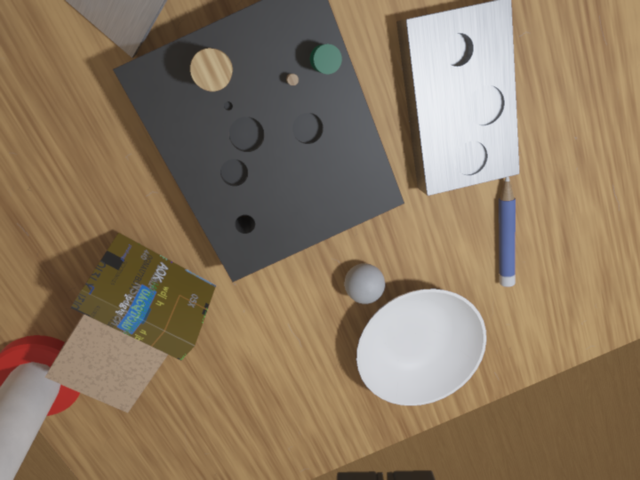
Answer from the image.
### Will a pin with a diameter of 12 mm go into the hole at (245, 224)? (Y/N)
Y

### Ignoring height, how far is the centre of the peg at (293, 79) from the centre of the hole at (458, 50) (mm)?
157

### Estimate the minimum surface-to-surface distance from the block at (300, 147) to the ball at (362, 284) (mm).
55

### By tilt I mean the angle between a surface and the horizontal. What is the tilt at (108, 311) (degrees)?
23

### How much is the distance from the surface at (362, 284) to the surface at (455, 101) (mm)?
199

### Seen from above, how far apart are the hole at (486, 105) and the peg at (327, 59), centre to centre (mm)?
166

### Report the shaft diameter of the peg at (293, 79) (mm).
9

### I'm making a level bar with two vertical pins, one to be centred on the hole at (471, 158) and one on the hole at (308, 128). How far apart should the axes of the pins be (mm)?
169

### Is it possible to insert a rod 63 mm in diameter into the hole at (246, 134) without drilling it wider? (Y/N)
N

